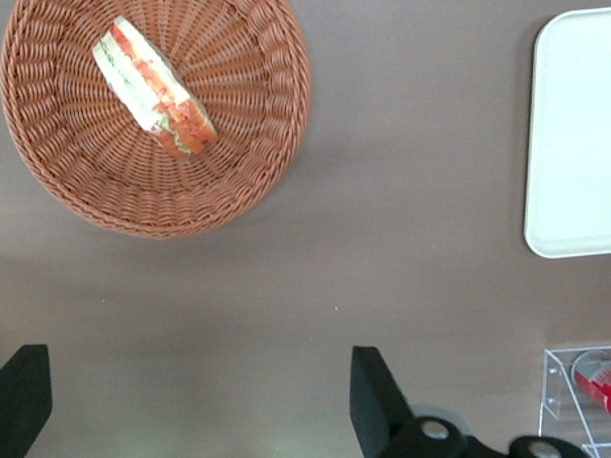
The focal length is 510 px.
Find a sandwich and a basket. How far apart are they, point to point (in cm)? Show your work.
Sandwich: at (153, 87), depth ≈ 42.3 cm
Basket: at (41, 144), depth ≈ 51.0 cm
Offset across the image ≈ 13.3 cm
Depth offset = 51.0 - 42.3 = 8.7 cm
Total distance = √(offset across the image² + depth offset²) = √(13.3² + 8.7²) = 15.9 cm
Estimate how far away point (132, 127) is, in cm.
54.1
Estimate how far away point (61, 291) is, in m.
0.60
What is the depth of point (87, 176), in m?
0.54
